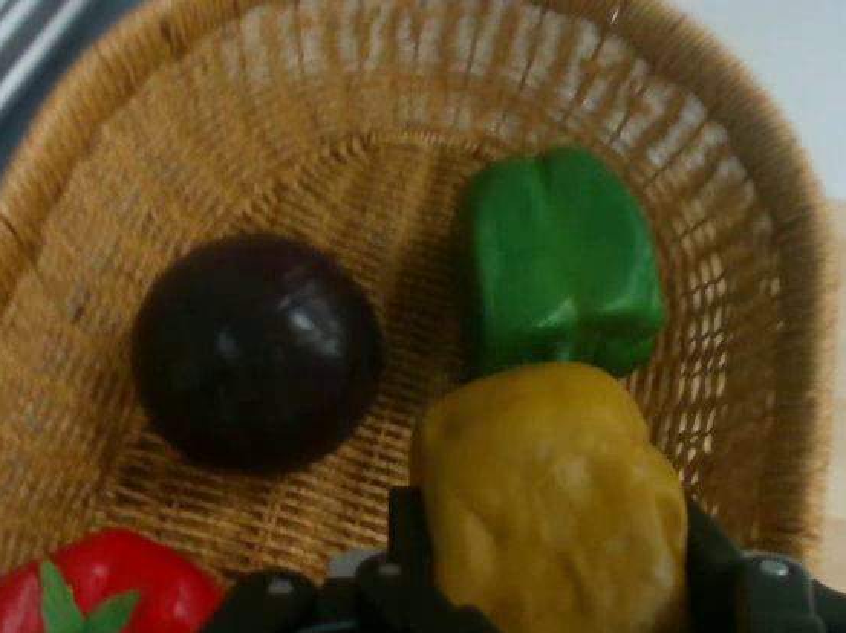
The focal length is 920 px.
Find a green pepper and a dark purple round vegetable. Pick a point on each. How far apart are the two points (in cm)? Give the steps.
Green pepper: at (562, 260), depth ≈ 29.7 cm
Dark purple round vegetable: at (256, 353), depth ≈ 26.9 cm
Gap in the image plane ≈ 9.9 cm
Depth gap = 29.7 − 26.9 = 2.8 cm
Total distance = √(gap in the image plane² + depth gap²) = √(9.9² + 2.8²) = 10.3 cm
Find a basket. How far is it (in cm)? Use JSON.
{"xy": [43, 321], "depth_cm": 31.3}
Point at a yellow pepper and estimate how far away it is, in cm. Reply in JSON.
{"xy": [556, 514], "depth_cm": 15.6}
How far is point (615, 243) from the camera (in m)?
0.298
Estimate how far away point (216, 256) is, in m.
0.279
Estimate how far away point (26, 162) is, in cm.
30.0
